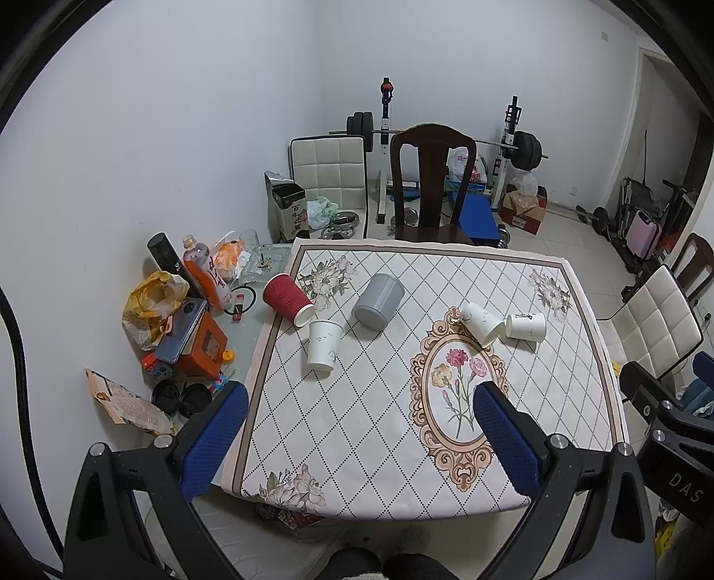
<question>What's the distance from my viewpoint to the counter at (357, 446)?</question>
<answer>45.2 cm.</answer>
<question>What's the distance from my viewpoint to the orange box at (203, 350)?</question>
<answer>49.9 cm.</answer>
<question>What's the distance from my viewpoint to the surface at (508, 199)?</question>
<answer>192.6 cm.</answer>
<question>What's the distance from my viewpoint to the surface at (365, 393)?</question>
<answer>51.9 cm.</answer>
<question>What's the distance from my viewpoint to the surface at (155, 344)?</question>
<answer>47.5 cm.</answer>
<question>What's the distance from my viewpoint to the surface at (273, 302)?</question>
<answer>60.0 cm.</answer>
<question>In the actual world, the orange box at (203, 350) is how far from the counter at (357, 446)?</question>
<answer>36.3 cm.</answer>
